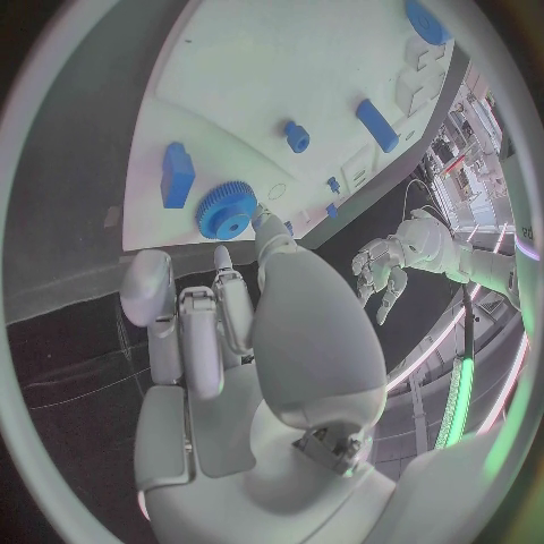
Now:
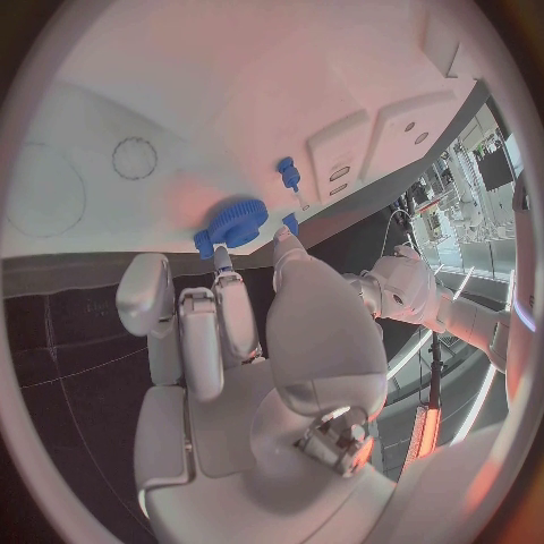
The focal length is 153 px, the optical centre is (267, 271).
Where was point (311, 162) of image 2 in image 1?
[343, 175]
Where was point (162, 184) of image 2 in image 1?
[279, 200]
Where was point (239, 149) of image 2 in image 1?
[313, 180]
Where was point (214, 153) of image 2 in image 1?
[303, 184]
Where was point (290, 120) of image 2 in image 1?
[334, 163]
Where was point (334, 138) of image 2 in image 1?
[354, 163]
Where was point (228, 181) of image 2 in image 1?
[304, 194]
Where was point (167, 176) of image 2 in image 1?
[283, 196]
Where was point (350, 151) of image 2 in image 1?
[363, 163]
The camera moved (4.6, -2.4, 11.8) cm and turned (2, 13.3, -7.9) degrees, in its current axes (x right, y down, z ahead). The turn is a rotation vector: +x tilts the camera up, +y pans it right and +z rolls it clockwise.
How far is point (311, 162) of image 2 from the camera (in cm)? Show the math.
In image 1: (343, 175)
Lens distortion: too large to triangulate
Estimated depth ~ 11.9 cm
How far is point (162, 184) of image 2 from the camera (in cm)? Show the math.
In image 1: (279, 200)
Lens distortion: too large to triangulate
Estimated depth ~ 7.5 cm
